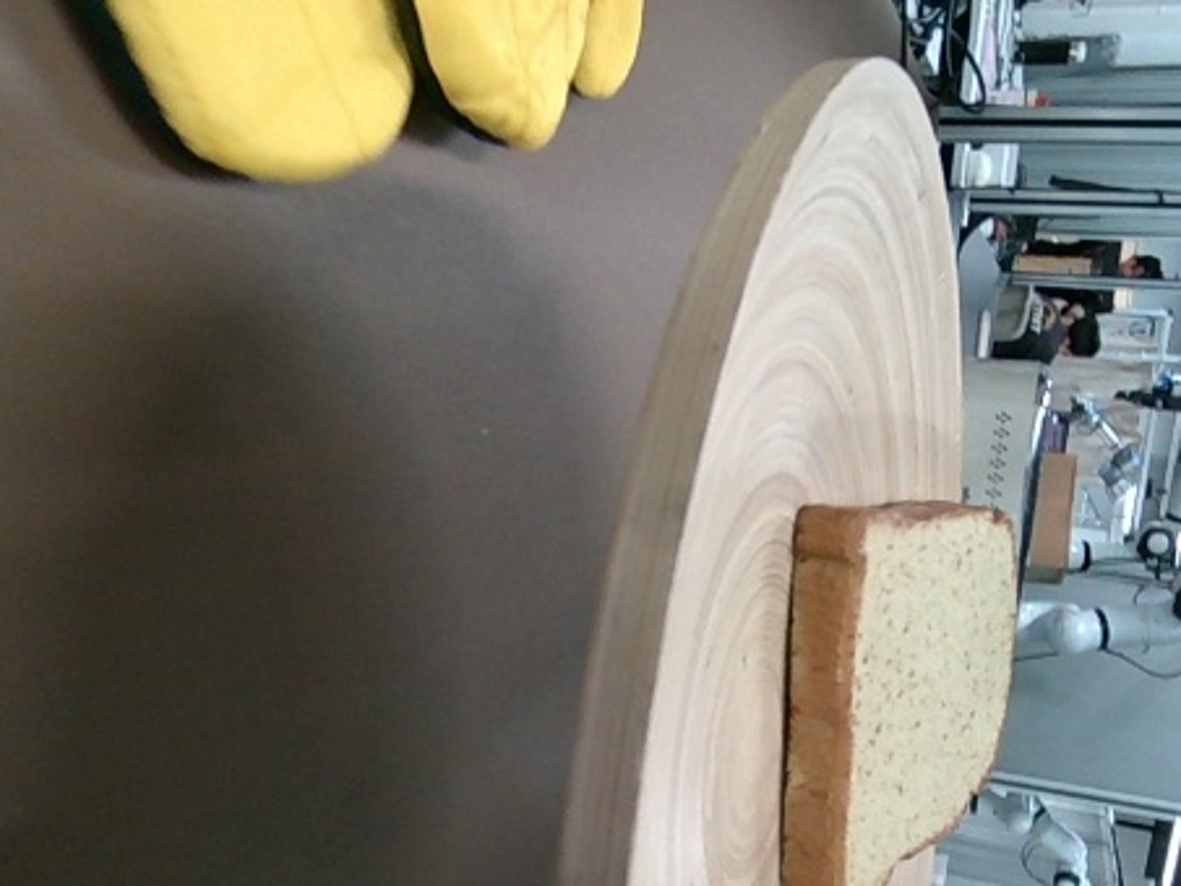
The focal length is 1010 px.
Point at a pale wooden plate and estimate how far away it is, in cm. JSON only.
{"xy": [804, 386], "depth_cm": 21.1}
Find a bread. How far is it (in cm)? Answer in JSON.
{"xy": [903, 590], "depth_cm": 24.2}
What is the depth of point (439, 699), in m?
0.307
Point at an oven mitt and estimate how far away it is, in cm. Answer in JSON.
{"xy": [267, 40], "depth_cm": 18.3}
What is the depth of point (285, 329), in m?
0.224
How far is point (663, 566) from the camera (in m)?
0.116
